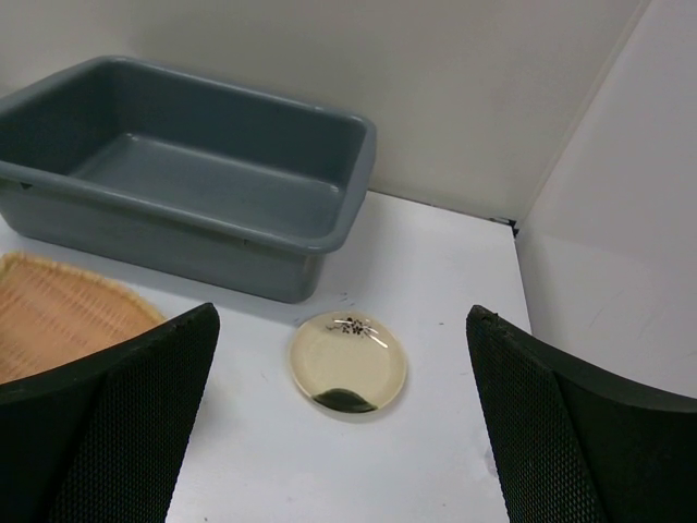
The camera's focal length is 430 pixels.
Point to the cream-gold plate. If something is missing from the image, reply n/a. [349, 360]
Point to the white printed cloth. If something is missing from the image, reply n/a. n/a
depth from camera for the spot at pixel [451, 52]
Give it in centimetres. 67.8
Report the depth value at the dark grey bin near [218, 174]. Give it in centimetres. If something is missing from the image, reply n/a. 78.7
